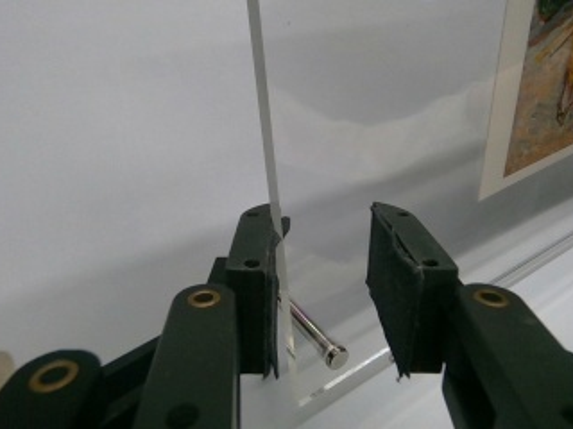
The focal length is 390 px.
The camera sees the spot at pixel (319, 412) at a depth of 13 centimeters.
In this image, the spot at pixel (2, 204) is behind the spot at pixel (108, 404) by roughly 10 centimeters.
Relative to the camera, the spot at pixel (178, 283) sits at a depth of 16 centimeters.
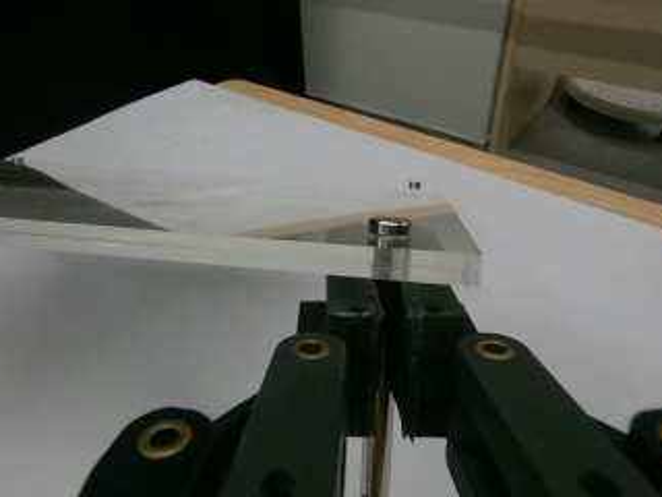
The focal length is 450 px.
The camera sees the spot at pixel (534, 174) at a depth of 37 centimeters.
In this image, the spot at pixel (418, 102) is behind the spot at pixel (96, 127) by roughly 95 centimeters.
Relative to the camera, the spot at pixel (468, 168) sits at a depth of 35 centimeters.
